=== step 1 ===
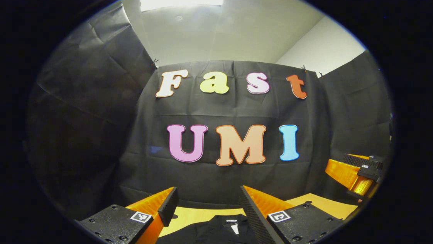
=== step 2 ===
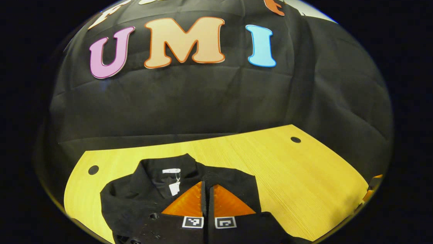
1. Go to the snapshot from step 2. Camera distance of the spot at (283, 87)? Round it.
Looks like 54 centimeters.
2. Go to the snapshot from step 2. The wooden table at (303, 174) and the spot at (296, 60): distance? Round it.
Roughly 58 centimeters in a straight line.
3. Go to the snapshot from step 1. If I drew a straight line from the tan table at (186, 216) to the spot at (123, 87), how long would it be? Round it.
Best guess: 99 centimeters.
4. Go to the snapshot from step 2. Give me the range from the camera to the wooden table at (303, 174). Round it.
It's roughly 28 centimeters from the lens.
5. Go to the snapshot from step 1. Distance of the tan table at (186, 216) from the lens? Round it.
44 centimeters, roughly.
